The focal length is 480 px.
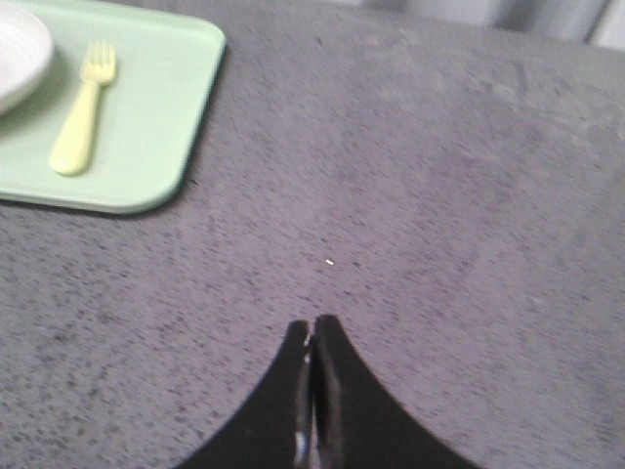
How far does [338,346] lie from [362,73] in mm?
411

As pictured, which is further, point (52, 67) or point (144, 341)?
point (52, 67)

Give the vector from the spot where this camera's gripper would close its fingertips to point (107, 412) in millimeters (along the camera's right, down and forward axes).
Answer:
(-93, 52, 97)

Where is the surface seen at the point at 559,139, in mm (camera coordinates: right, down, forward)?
(217, -76, 431)

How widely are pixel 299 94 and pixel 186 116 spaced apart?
0.106 metres

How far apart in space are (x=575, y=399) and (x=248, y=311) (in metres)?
0.177

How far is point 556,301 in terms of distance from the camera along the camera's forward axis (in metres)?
0.295

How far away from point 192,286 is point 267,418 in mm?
203

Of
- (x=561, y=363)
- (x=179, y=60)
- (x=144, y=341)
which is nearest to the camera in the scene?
(x=144, y=341)

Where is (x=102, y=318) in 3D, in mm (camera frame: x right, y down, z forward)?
(-109, 48, 246)

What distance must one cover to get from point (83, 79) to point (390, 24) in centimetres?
34.3

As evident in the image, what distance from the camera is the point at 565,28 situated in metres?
0.600

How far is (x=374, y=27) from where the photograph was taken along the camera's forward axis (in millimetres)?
548

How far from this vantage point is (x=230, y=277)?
275mm

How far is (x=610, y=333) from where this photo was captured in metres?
0.283

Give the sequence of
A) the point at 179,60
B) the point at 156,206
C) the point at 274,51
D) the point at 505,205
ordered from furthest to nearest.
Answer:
the point at 274,51, the point at 179,60, the point at 505,205, the point at 156,206

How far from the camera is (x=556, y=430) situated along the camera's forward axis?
0.236 metres

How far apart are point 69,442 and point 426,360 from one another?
0.562 feet

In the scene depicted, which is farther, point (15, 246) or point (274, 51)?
point (274, 51)

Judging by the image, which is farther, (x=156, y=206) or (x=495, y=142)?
(x=495, y=142)

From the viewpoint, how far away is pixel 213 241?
0.292 meters

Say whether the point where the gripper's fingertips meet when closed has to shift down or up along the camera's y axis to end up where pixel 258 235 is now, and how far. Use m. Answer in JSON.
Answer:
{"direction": "up", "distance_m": 0.024}

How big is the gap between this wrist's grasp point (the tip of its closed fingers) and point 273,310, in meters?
0.149

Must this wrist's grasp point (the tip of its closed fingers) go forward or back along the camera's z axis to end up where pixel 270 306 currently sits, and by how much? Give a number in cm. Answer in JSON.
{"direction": "forward", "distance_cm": 14.7}

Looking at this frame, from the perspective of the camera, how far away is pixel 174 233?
29.3 centimetres

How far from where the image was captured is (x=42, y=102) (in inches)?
14.34

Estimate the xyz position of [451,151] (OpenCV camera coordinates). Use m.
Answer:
(0.112, -0.060, 0.395)
